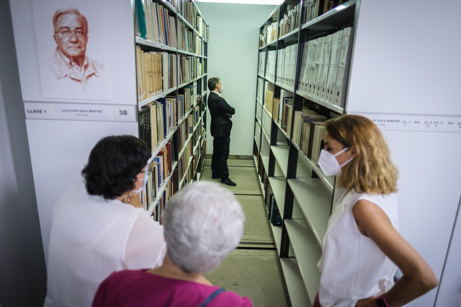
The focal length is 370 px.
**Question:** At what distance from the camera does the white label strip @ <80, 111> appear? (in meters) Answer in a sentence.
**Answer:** Along the camera's viewing axis, the white label strip @ <80, 111> is 2.156 meters out.

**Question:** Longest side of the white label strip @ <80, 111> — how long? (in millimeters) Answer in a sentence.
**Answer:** At its longest, the white label strip @ <80, 111> measures roughly 645 millimeters.

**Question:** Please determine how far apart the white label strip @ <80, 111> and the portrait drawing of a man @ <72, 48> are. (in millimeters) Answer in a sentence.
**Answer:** The estimated distance from the portrait drawing of a man @ <72, 48> to the white label strip @ <80, 111> is 353 millimeters.

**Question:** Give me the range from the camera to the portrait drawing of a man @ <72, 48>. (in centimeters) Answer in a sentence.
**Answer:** From the lens, the portrait drawing of a man @ <72, 48> is about 206.4 centimeters away.

